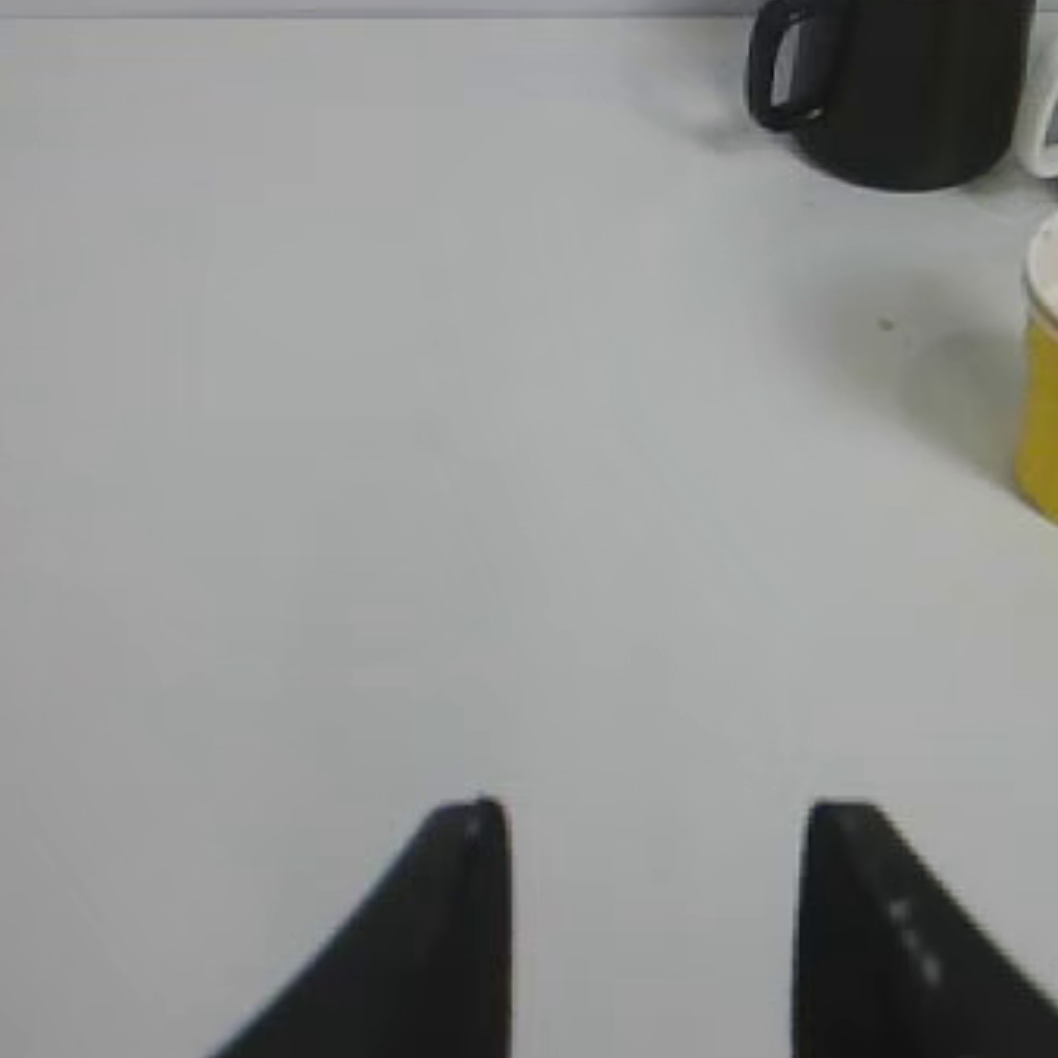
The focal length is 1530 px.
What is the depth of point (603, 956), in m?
0.371
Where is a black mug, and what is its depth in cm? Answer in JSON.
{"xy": [915, 7], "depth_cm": 55.0}
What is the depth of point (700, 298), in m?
0.551
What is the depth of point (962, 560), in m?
0.464
